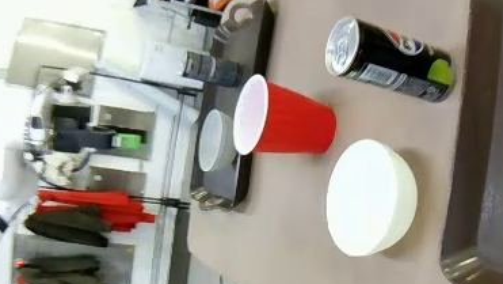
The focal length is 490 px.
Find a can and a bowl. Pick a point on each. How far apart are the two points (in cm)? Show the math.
Can: pixel (388, 57), depth ≈ 40.0 cm
Bowl: pixel (373, 197), depth ≈ 45.9 cm
Difference in the image plane ≈ 11.7 cm
Depth difference = 45.9 − 40.0 = 5.9 cm
Straight-line distance = √(difference in the image plane² + depth difference²) = √(11.7² + 5.9²) = 13.1 cm
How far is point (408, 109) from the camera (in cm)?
49.7
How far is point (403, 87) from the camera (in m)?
0.433
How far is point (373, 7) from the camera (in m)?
0.567
